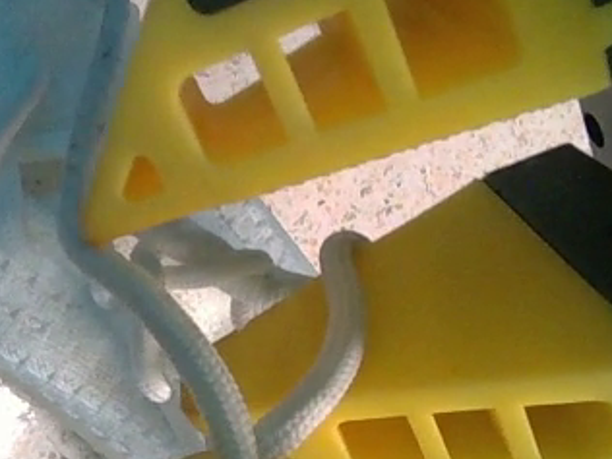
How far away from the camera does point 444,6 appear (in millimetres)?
77

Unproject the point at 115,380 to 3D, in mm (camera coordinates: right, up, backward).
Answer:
(-38, -30, -145)

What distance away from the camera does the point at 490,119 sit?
73mm

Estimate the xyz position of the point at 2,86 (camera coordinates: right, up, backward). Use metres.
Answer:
(-0.053, 0.025, -0.127)

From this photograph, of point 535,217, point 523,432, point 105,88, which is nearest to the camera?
point 523,432

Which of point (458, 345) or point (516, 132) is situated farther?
point (516, 132)

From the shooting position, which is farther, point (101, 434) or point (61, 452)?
point (61, 452)

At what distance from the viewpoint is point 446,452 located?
98 millimetres

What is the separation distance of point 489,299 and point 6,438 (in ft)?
0.424

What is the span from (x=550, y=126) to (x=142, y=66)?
29.3 cm

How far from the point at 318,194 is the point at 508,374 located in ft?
0.515

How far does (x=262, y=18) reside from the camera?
72 millimetres

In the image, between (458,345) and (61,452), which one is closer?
(458,345)

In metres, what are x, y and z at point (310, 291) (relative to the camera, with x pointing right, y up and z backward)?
(0.001, -0.010, -0.121)

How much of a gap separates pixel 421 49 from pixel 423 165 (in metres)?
0.207

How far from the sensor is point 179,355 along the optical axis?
0.089m

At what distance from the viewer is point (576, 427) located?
9.6cm

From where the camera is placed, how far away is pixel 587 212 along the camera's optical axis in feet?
0.376

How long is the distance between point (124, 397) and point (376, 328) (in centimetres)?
6.4

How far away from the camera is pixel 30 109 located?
0.127 m

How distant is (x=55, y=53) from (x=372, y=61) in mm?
87

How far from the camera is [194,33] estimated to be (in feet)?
0.244

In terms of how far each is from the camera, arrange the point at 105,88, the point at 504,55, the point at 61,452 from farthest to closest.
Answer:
1. the point at 61,452
2. the point at 105,88
3. the point at 504,55
